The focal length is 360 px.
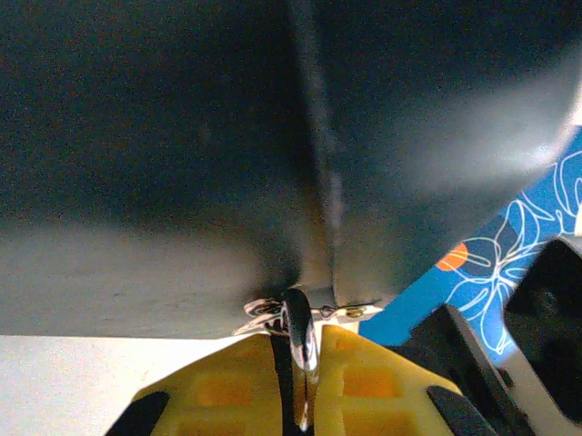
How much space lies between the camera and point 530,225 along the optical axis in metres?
0.591

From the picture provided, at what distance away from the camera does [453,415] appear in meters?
0.055

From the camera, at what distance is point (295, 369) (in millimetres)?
68

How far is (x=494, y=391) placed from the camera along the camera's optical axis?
130mm

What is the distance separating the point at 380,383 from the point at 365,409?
0.037ft

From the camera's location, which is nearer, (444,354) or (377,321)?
(444,354)

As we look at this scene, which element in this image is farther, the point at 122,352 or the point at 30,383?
the point at 122,352

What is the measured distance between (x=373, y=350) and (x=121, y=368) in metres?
0.139

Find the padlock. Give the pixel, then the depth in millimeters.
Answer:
(298, 322), 71 millimeters

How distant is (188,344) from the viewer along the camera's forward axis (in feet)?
0.779

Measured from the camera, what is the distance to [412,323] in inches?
25.13

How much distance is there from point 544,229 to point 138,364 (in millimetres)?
645

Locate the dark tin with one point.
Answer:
(182, 163)

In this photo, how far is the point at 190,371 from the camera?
70mm

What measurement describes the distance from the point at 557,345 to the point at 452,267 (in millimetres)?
537

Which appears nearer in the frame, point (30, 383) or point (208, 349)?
point (30, 383)

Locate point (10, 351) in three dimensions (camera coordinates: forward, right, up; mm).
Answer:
(110, -87, -42)

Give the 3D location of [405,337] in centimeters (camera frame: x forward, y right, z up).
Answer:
(64.4, 20.5, -21.7)

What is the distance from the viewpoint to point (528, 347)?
0.432 ft
